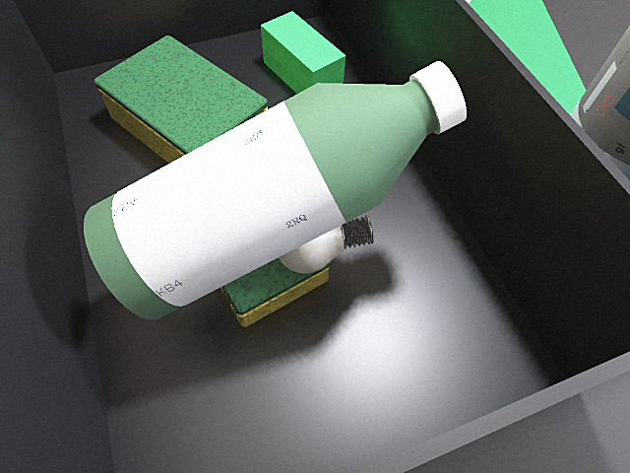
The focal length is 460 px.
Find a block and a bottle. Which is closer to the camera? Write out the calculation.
Block: pixel (300, 53), depth ≈ 35.6 cm
Bottle: pixel (264, 188), depth ≈ 19.3 cm
Comparison: 19.3 < 35.6
Answer: bottle
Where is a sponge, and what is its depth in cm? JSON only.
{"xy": [175, 99], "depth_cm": 32.6}
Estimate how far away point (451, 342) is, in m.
0.279
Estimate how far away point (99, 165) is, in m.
0.342
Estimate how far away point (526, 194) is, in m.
0.254
